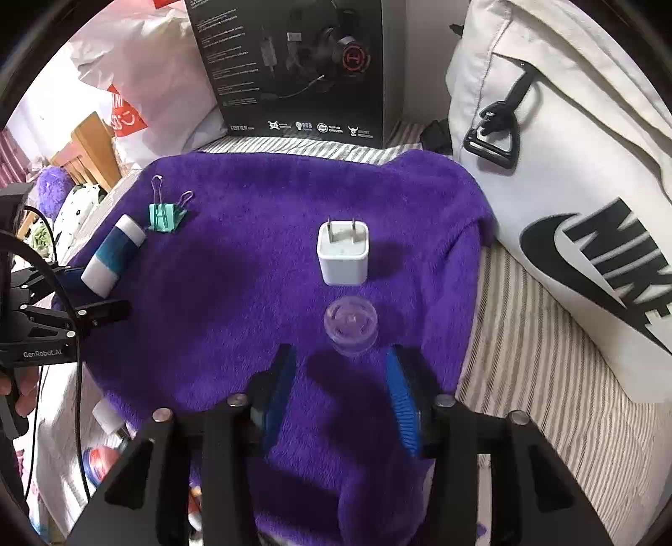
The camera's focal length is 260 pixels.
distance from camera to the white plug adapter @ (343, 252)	13.5 cm
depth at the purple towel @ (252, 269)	16.9 cm
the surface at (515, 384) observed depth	12.1 cm
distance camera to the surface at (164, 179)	21.7 cm
